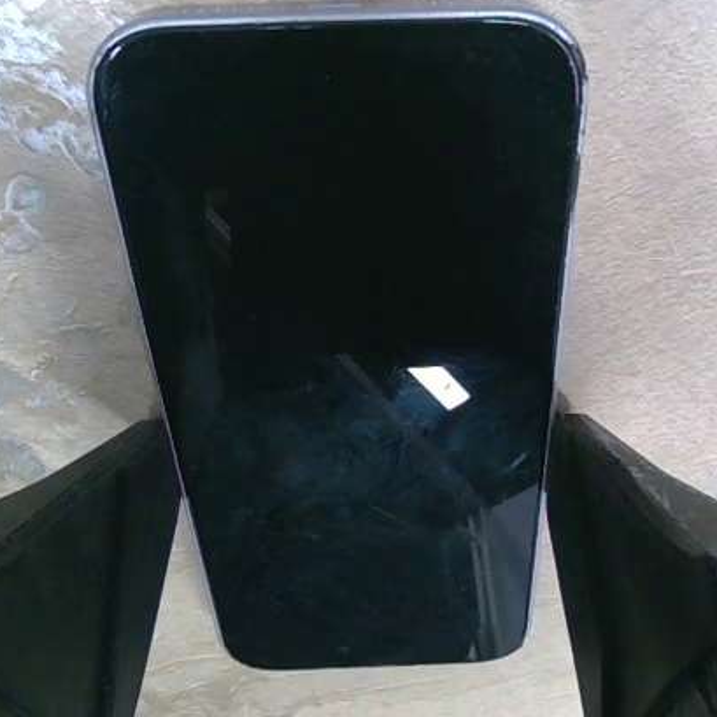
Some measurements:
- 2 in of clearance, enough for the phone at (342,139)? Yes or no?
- no
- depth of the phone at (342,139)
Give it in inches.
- 4.3 in
